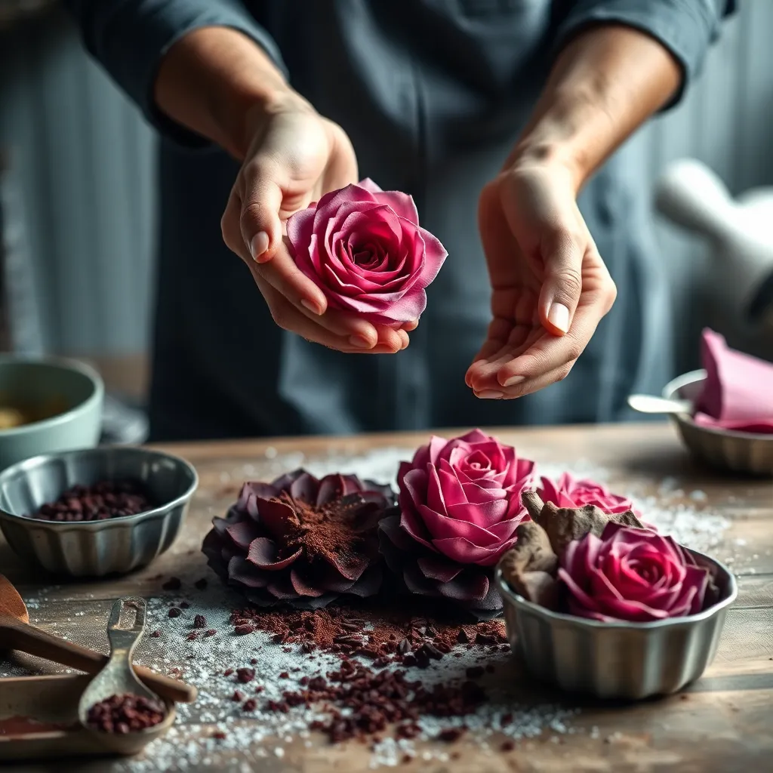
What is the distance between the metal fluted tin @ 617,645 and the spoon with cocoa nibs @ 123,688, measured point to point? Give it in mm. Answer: Approximately 266 millimetres.
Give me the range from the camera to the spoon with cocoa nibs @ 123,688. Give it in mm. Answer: Approximately 817 millimetres.
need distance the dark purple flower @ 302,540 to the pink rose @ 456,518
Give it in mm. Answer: Approximately 96 millimetres.
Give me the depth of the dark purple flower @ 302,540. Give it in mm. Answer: Approximately 929 millimetres.
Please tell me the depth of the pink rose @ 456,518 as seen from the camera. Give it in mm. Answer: Approximately 913 millimetres.
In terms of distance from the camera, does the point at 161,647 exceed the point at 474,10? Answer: No.
